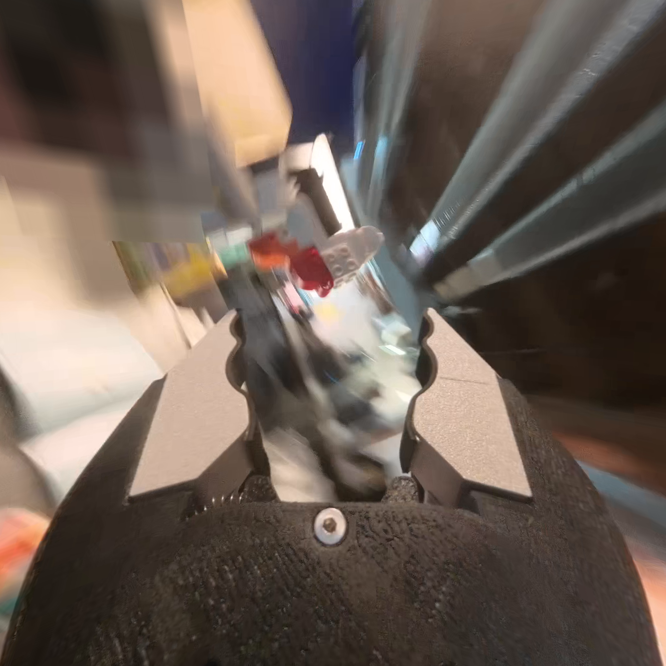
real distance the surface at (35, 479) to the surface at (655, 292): 10.7 feet
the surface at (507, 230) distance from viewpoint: 8.0 feet
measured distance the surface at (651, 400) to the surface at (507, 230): 6.5 feet
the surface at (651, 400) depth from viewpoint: 8.1 feet
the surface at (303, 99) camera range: 2.9 feet
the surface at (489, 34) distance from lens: 7.4 feet
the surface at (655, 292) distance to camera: 6.9 feet
